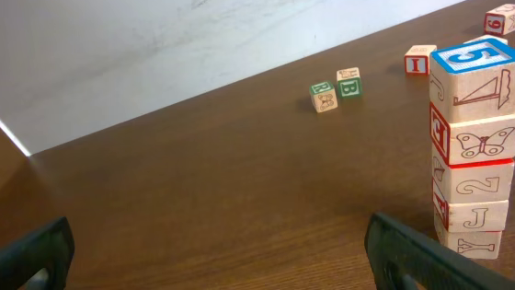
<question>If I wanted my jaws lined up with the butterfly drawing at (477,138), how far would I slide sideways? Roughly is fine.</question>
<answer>Right: 14 centimeters</answer>
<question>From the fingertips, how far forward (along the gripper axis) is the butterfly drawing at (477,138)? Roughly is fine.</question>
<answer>7 centimeters</answer>
